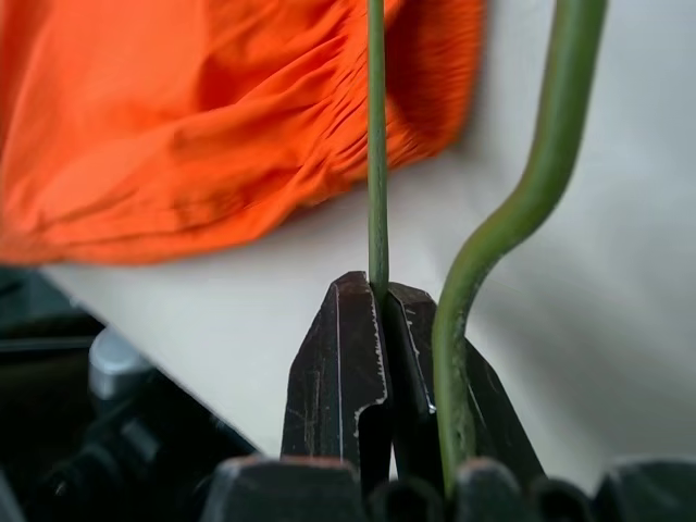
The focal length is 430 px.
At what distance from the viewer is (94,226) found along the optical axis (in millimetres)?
210

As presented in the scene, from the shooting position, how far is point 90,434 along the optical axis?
0.349 metres

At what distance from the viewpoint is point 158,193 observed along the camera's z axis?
17.6 cm

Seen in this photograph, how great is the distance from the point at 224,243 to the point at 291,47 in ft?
0.251

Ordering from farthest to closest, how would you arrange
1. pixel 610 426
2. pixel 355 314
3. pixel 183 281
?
pixel 183 281 → pixel 610 426 → pixel 355 314

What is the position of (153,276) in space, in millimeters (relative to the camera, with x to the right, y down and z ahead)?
(-100, 9, 227)

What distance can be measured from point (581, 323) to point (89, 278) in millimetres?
266

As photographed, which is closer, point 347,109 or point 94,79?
point 347,109

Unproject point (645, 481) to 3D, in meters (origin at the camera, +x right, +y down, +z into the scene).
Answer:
(0.034, 0.025, 0.048)

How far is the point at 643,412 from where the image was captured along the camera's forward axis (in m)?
0.118

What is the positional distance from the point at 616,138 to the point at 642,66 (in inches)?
0.75

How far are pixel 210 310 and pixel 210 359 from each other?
2.5 cm

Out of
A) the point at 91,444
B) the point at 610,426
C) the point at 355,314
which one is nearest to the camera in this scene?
the point at 355,314

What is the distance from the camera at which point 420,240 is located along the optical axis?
5.59 inches

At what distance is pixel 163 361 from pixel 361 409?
20.0 centimetres

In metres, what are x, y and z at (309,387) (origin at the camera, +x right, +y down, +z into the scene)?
(-0.005, 0.019, 0.062)

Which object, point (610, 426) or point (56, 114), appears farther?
point (56, 114)

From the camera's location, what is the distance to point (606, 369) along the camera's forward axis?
0.122 metres

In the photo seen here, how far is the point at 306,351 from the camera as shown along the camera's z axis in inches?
2.72

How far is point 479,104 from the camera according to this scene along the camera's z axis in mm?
130

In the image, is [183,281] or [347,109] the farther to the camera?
[183,281]

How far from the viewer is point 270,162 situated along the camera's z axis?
15.1 cm

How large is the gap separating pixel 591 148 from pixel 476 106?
35mm
